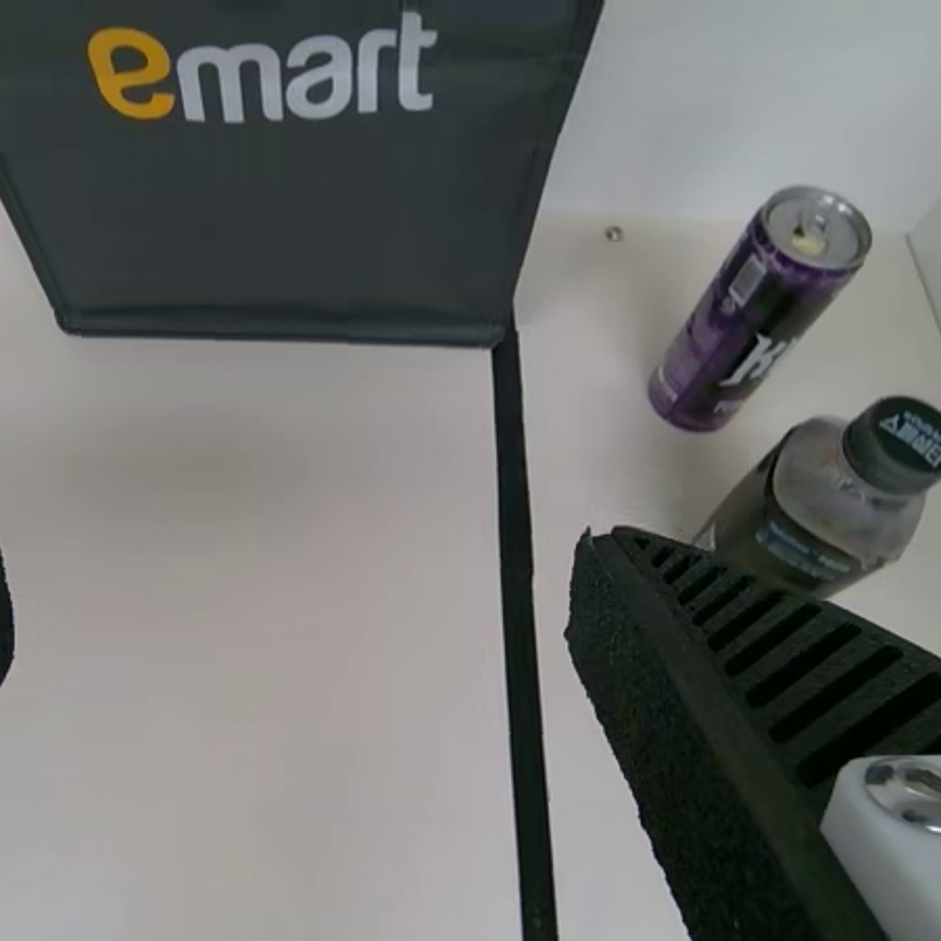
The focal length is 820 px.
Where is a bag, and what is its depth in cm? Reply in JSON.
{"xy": [215, 167], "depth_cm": 40.5}
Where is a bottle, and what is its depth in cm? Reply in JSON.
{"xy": [829, 510], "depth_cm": 35.9}
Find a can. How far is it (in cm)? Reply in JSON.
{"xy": [804, 245], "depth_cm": 39.9}
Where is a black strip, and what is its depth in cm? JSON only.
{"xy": [508, 397], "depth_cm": 53.0}
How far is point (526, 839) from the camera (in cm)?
41.2
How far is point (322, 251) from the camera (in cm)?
46.7
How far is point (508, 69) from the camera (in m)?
0.367
